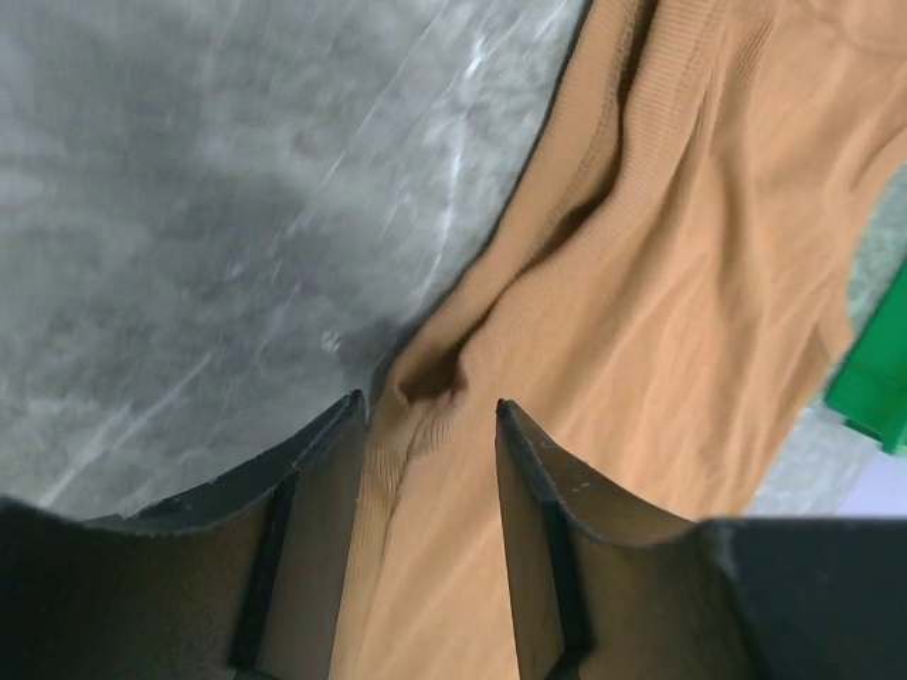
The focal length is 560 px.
Where does the cloth at column 649, row 301 sit laterally compared with the fingertips, in cm?
=> right: 8.9 centimeters
From where this photo was taken, how far away is the cloth at column 649, row 301, in cm?
=> 23.6 centimeters
